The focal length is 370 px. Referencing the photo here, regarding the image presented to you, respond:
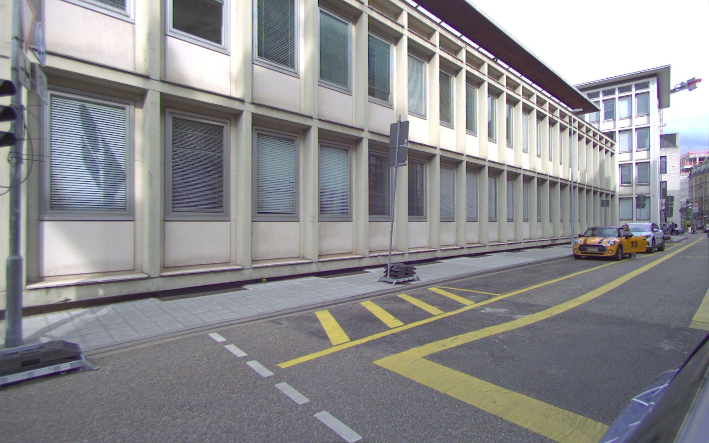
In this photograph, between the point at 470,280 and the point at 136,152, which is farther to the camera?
the point at 470,280

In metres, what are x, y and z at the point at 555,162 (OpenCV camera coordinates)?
(13.05, -3.34, 23.22)

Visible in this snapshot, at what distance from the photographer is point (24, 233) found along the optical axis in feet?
18.9

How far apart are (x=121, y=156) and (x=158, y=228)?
148 cm

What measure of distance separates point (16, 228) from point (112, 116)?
7.99 feet

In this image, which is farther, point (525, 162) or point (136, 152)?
point (525, 162)

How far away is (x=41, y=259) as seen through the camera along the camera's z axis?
6.16 m

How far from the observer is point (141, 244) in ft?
23.7

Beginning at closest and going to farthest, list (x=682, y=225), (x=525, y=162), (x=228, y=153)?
(x=228, y=153), (x=525, y=162), (x=682, y=225)

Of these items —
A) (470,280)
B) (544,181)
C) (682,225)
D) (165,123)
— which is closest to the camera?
(165,123)

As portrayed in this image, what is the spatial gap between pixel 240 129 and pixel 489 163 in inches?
467

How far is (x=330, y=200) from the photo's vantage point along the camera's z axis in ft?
34.7

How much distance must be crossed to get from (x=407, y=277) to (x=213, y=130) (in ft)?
18.6

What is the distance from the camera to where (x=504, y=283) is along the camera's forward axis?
8970 mm

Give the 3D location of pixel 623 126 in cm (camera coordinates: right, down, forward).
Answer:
(2666, -853, 3571)

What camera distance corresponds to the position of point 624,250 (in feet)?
49.8

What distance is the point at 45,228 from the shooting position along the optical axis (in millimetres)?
6201

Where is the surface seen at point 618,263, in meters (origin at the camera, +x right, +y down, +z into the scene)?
(9.71, 1.62, 13.23)

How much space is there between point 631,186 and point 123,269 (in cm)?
4272

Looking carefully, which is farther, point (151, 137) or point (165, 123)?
point (165, 123)

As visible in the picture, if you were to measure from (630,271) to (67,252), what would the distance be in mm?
14275

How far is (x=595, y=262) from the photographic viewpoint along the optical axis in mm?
13823

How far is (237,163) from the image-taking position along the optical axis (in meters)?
8.52
